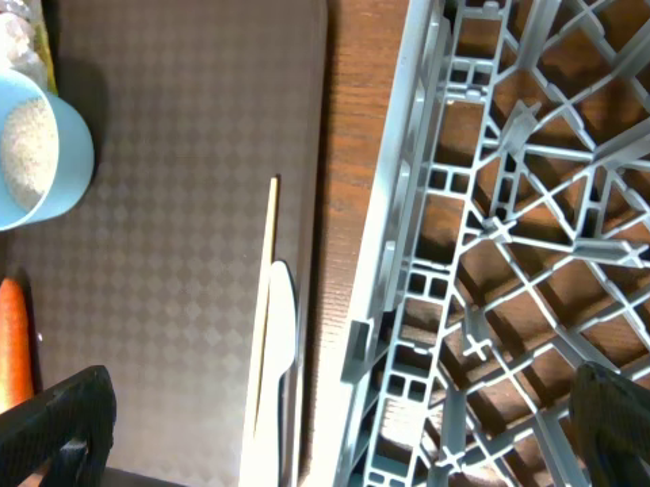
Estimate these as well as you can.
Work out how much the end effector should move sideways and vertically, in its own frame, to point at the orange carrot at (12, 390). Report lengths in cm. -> The gripper should go 27 centimeters to the left and 19 centimeters down.
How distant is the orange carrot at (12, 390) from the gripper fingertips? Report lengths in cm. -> About 39 centimeters from the orange carrot at (12, 390).
